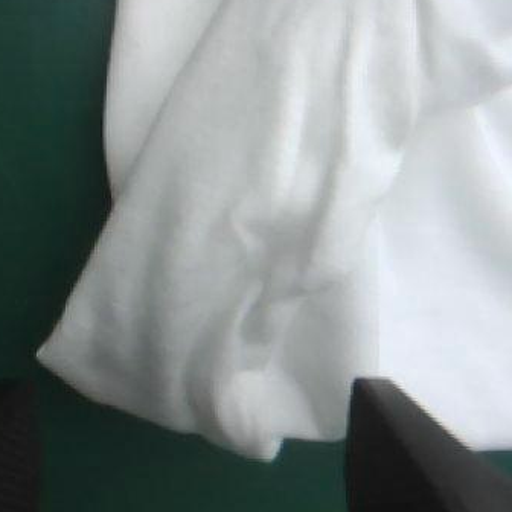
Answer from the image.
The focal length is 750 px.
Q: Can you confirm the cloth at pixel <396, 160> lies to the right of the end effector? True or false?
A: True
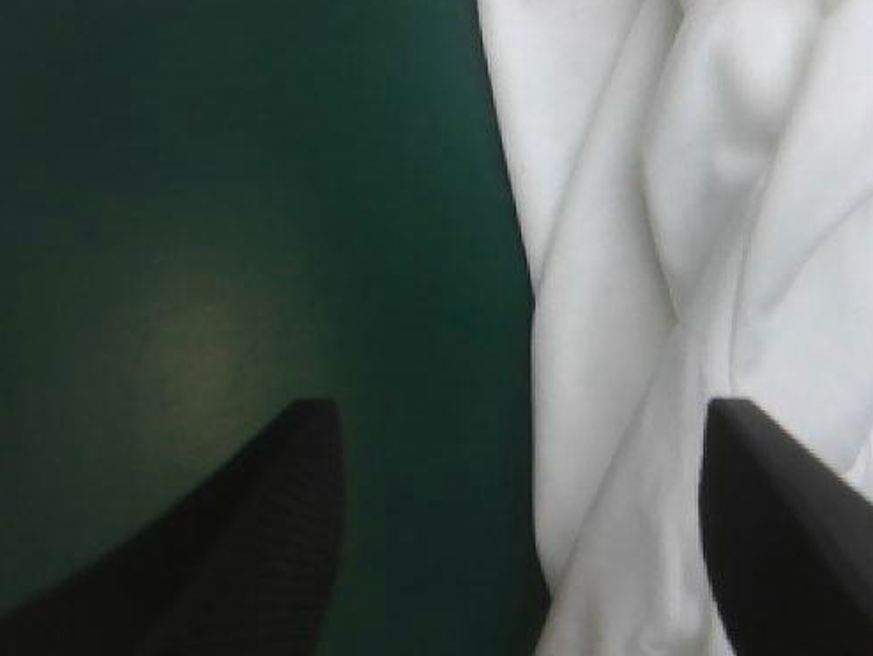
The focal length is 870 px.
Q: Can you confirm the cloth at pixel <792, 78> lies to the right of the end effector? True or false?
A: True
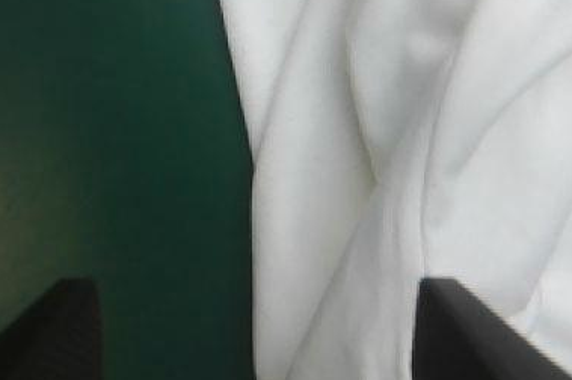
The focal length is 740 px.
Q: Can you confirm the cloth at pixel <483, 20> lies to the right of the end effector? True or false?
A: True
